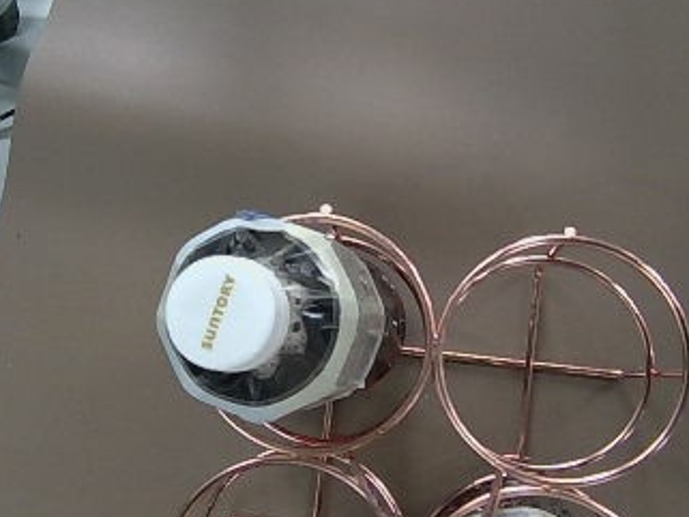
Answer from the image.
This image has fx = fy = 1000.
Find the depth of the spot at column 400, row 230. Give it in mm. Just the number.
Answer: 469
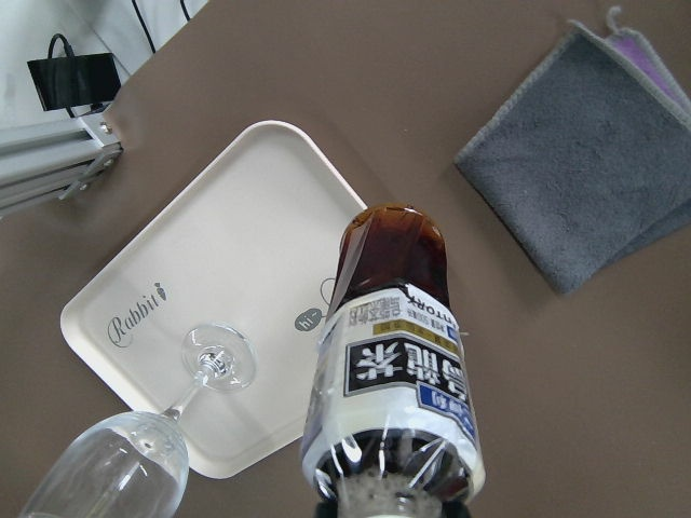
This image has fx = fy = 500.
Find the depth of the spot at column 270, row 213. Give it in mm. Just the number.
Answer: 382
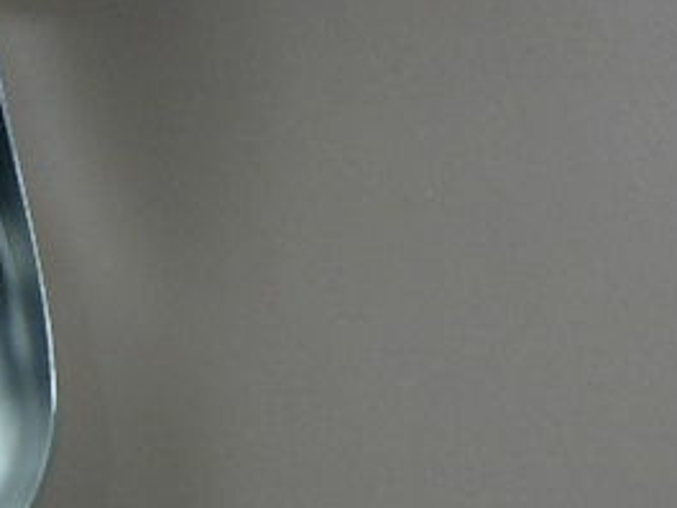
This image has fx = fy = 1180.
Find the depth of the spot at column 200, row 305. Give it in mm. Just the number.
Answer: 306
